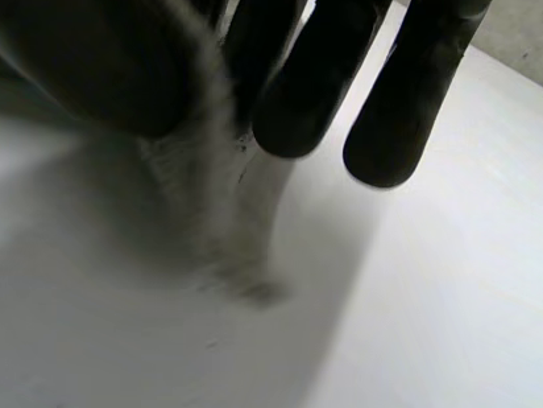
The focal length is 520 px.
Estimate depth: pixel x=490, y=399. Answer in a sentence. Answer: The camera is separated from pixel x=490, y=399 by 155 mm.
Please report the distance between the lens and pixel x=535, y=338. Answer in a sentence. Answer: Looking through the camera, pixel x=535, y=338 is about 188 mm away.
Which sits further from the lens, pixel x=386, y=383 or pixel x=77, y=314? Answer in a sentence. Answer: Ranking pixel x=77, y=314 and pixel x=386, y=383 by depth, the farther comes out as pixel x=386, y=383.
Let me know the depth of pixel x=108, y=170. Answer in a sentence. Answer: Pixel x=108, y=170 has a depth from the camera of 140 mm.
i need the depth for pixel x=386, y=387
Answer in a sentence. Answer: The camera is separated from pixel x=386, y=387 by 138 mm.
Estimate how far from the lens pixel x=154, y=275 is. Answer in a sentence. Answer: Along the camera's viewing axis, pixel x=154, y=275 is 123 mm out.
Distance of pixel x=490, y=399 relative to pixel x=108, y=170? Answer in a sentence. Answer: The straight-line distance between pixel x=108, y=170 and pixel x=490, y=399 is 125 mm.
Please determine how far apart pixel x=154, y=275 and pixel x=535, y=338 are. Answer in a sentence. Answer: Measured point to point, pixel x=154, y=275 and pixel x=535, y=338 are 137 mm apart.
